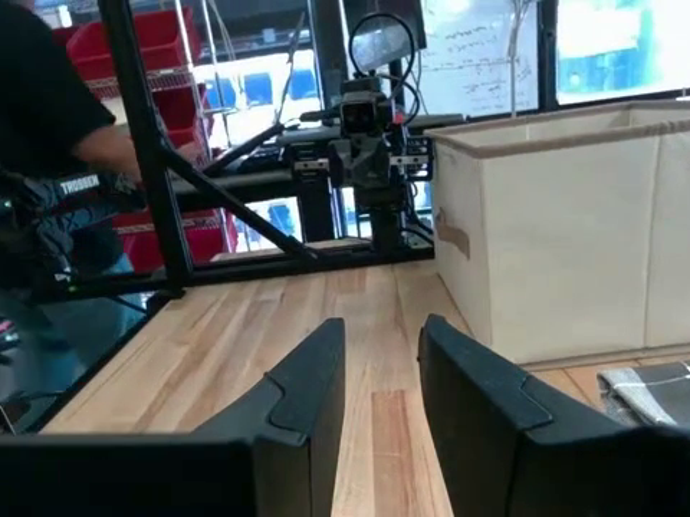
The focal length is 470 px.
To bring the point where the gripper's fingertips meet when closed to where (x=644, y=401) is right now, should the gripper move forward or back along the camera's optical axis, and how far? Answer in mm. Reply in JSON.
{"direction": "forward", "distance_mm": 169}

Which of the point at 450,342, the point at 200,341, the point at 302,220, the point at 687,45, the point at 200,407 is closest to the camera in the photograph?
the point at 450,342

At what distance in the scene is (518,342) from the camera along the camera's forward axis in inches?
18.01

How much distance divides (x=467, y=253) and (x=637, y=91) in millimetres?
3527

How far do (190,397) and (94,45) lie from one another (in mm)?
2680

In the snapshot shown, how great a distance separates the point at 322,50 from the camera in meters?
2.843

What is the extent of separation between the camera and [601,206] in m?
0.412

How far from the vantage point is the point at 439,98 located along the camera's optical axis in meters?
3.270

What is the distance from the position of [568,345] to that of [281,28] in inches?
119.65

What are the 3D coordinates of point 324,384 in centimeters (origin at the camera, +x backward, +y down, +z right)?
(-7.0, 1.9, -0.3)

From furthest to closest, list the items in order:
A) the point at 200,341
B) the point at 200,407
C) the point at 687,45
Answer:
the point at 687,45 → the point at 200,341 → the point at 200,407

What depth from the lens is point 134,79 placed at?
2.258 ft

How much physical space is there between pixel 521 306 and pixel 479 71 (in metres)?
3.178

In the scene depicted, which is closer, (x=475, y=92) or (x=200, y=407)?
(x=200, y=407)

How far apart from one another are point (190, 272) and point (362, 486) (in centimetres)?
57.5

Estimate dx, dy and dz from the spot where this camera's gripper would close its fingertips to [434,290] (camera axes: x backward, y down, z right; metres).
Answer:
(-0.508, 0.024, 0.109)

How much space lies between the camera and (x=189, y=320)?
0.626 metres

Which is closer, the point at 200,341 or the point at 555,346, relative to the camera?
the point at 555,346

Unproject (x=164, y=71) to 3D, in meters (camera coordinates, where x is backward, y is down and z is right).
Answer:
(-2.405, -0.978, -0.942)

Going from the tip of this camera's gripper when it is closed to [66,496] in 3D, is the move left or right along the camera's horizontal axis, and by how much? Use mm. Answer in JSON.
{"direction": "left", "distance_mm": 30}

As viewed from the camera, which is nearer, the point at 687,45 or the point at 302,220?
the point at 302,220

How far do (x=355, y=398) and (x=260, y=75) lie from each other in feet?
9.737

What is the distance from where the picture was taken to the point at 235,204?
0.791 meters

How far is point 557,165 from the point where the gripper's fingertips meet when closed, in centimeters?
35.4

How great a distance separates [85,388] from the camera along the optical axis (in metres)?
0.486

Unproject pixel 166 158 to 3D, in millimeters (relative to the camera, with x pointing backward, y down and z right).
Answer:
(-738, -159, -286)

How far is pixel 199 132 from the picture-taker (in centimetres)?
254.0
